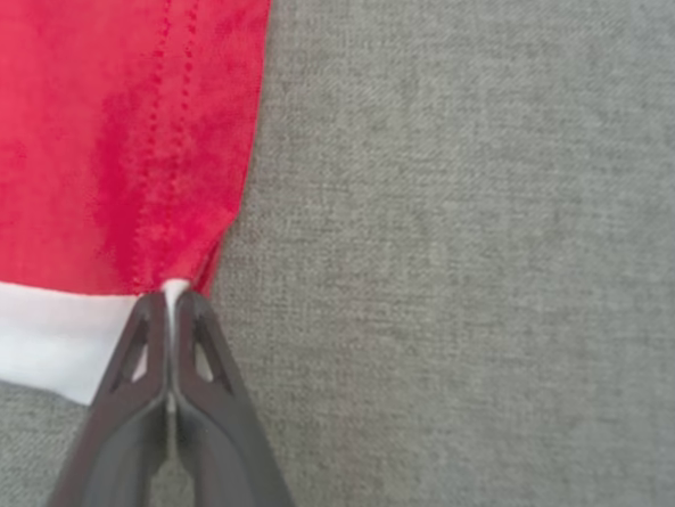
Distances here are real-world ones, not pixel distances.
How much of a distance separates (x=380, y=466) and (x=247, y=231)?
0.151 ft

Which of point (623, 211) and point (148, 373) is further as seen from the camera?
point (623, 211)

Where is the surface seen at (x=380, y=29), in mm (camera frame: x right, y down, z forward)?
(8, -46, 120)

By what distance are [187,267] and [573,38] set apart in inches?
3.54

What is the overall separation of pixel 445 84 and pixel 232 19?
4.4cm

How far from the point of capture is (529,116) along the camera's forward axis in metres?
0.119

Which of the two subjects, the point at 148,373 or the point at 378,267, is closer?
the point at 148,373

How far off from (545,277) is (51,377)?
0.090 m

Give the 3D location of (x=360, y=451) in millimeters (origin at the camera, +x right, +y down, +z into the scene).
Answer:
(3, 33, 97)

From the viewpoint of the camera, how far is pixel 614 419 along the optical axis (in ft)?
0.351

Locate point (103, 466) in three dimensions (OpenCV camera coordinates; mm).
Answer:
(-27, 25, 61)

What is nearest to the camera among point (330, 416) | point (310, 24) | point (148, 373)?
point (148, 373)

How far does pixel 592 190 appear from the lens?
0.117 m

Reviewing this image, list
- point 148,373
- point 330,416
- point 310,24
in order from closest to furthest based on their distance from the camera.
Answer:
point 148,373
point 330,416
point 310,24

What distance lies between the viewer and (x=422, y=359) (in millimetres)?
104

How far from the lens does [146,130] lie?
0.337 ft

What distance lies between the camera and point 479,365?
105 millimetres

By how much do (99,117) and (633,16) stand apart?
0.110 m

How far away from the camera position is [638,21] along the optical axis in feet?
0.425

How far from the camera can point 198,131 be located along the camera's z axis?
0.347 feet

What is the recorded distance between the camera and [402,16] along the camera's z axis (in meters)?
0.122

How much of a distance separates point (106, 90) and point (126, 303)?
1.64 inches
